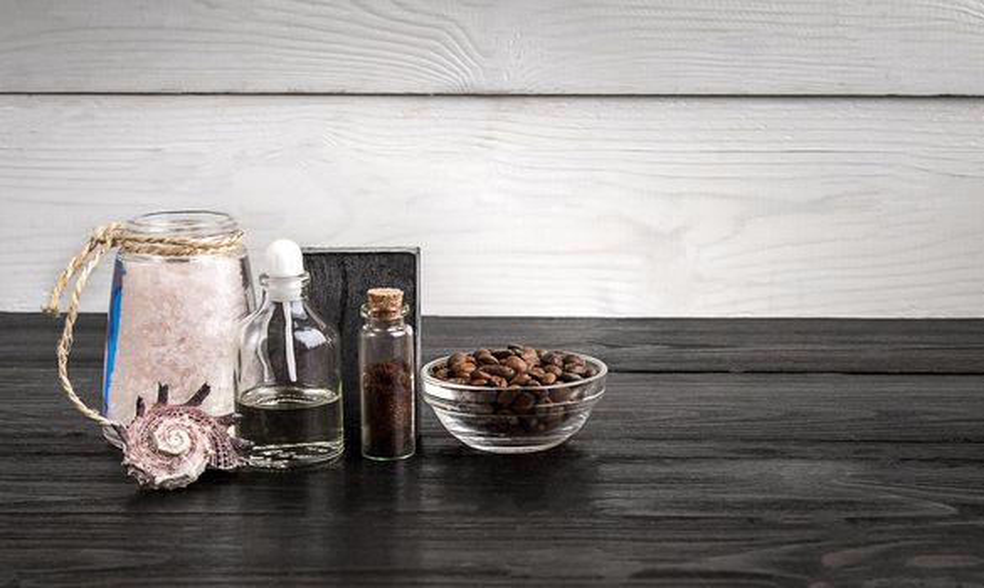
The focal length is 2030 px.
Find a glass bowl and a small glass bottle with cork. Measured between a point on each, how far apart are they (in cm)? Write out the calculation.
Glass bowl: at (513, 410), depth ≈ 104.4 cm
Small glass bottle with cork: at (387, 377), depth ≈ 104.7 cm
Difference across the image ≈ 6.7 cm
Depth difference = 104.7 − 104.4 = 0.3 cm
Straight-line distance = √(difference across the image² + depth difference²) = √(6.7² + 0.3²) = 6.7 cm
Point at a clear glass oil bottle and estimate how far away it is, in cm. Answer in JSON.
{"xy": [288, 373], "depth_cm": 104.6}
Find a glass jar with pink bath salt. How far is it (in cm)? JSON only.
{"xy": [175, 315], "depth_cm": 103.9}
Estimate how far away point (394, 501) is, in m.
0.99
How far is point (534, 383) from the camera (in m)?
1.04
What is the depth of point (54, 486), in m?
1.02
